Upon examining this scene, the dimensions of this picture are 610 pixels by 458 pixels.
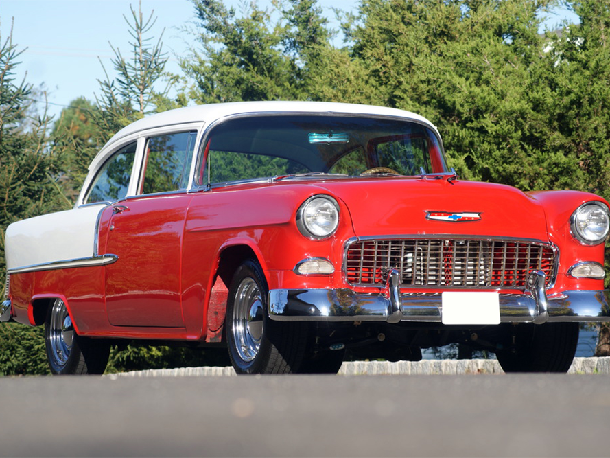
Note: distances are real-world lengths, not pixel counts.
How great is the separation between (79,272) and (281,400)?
4.12m

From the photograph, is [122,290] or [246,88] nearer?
[122,290]

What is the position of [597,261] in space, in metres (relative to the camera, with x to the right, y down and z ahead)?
(1.84, 0.21, 6.59)

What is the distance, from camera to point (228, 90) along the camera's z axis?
28.3 metres

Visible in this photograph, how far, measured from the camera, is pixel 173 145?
7626mm

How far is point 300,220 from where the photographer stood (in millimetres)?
5887

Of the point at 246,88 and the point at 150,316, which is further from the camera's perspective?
the point at 246,88

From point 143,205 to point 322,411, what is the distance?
3.83 m

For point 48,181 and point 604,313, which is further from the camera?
point 48,181

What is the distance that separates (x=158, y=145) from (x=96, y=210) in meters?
0.69

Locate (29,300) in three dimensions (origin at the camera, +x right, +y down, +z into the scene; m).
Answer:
(-2.28, 0.59, 8.70)

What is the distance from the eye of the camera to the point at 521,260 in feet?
21.1

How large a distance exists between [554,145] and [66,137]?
1230 centimetres

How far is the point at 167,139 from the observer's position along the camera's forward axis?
25.3ft

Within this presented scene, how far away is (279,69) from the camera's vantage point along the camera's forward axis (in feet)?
98.9

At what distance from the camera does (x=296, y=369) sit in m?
5.97

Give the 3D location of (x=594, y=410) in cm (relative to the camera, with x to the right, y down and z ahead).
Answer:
(105, 66, 379)

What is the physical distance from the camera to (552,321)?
6.21 m

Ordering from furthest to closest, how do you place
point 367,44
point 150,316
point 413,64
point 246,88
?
point 246,88 > point 367,44 > point 413,64 > point 150,316

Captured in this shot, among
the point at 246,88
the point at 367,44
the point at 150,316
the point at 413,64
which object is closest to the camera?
the point at 150,316

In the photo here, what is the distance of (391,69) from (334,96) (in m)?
1.60

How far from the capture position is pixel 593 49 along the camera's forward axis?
44.6ft

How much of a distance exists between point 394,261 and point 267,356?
921 mm
